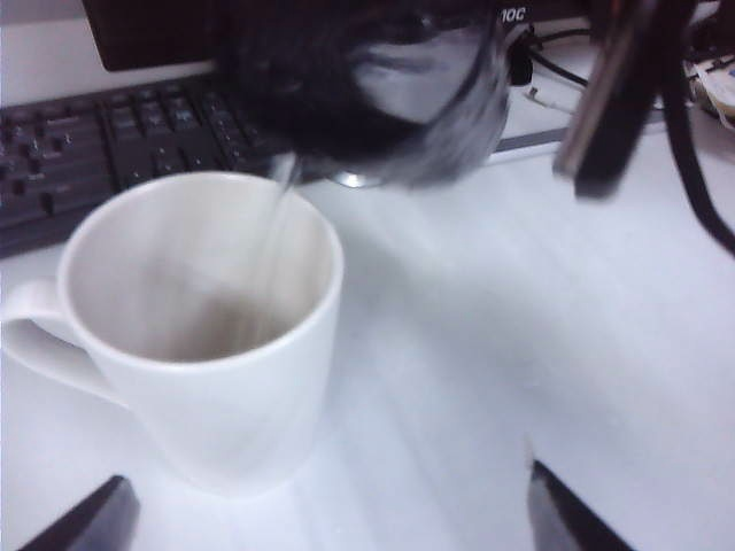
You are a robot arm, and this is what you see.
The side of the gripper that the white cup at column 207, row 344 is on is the left.
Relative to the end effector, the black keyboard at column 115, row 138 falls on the left.
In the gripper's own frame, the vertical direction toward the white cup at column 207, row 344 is down.
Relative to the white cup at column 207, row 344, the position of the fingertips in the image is lower.
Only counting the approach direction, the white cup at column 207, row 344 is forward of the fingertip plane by 125 mm.
